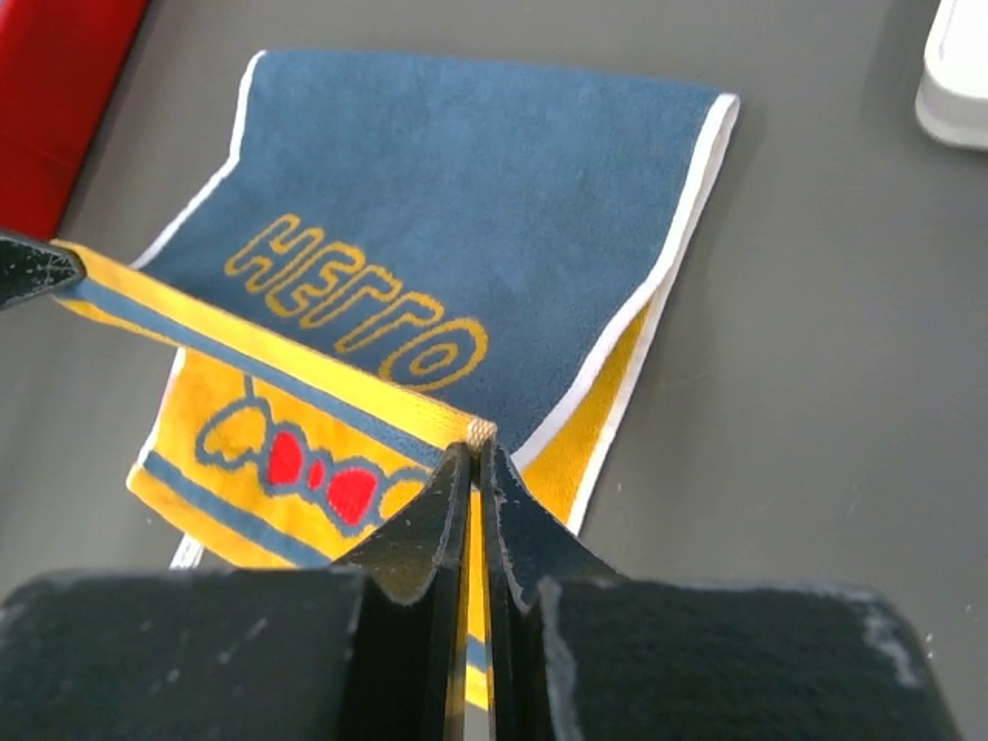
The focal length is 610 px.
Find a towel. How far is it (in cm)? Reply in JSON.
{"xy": [426, 255], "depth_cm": 27.9}
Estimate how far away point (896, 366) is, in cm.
20.6
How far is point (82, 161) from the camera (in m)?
0.424
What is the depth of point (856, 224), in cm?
21.9
